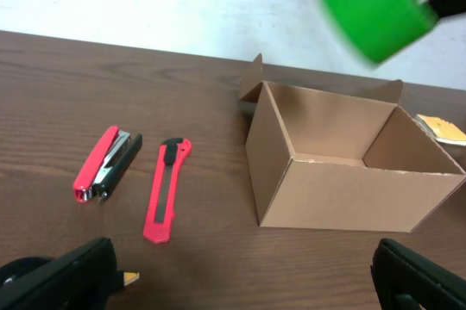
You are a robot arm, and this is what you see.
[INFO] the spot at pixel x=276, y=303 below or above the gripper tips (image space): below
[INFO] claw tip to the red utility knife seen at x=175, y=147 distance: 10.3 in
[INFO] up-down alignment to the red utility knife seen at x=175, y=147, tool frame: down 2.7 in
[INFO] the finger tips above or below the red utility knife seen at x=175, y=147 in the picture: below
